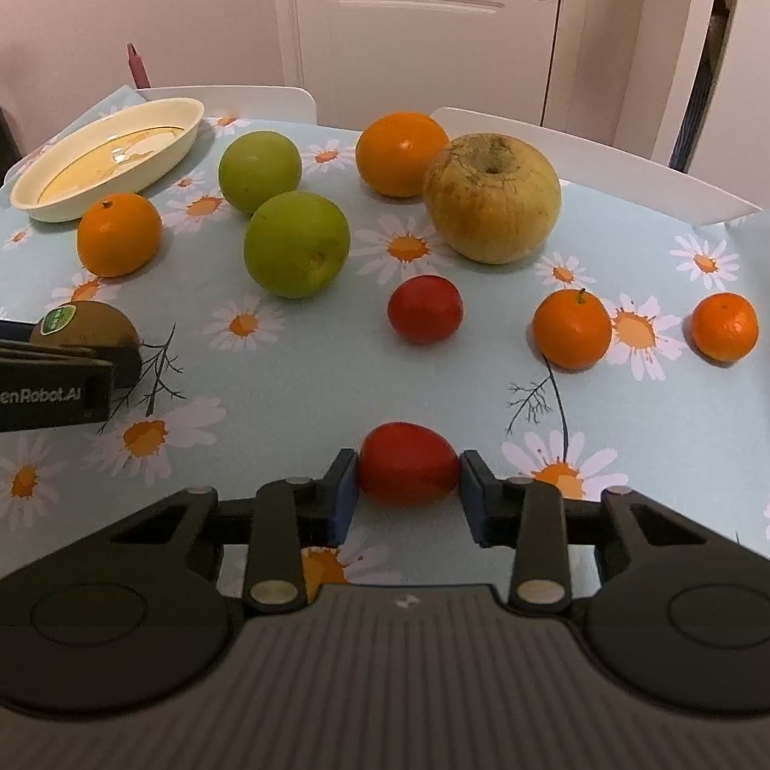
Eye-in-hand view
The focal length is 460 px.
[request] How wide is the small red tomato at (424, 309), for grasping purposes? (in cm)
[reply] 3.3cm
[request] Which of the large orange at (397, 147) and the small red tomato at (424, 309) is at the greater distance from the camera?
[reply] The large orange
[request] What distance is the green apple at (296, 241) from the camera at? (in cm)
[reply] 19.6cm
